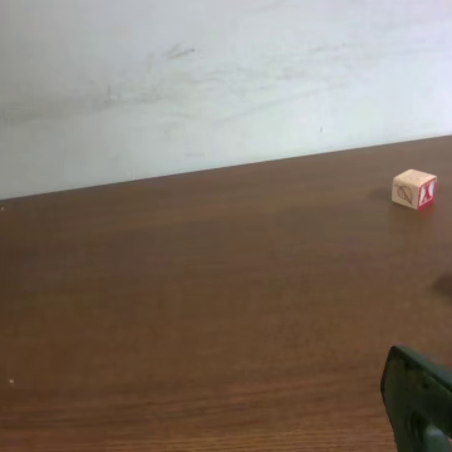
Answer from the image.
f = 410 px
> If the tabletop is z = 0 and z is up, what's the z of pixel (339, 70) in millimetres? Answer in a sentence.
It's 114 mm up.
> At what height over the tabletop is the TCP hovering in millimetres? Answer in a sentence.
I'd estimate 170 mm.
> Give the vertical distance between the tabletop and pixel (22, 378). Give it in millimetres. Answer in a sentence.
It's 0 mm up.
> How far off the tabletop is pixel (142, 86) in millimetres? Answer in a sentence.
It's 137 mm up.
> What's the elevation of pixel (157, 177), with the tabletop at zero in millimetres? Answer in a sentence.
Its height is 0 mm.
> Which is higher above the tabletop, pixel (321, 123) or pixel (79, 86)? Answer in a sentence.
Pixel (79, 86) is higher.
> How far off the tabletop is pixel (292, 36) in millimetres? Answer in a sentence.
Its height is 167 mm.
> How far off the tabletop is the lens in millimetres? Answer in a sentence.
The camera is at 246 mm.
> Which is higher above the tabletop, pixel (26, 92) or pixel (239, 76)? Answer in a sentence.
Pixel (26, 92) is higher.
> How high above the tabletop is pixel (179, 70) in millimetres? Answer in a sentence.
Its height is 149 mm.
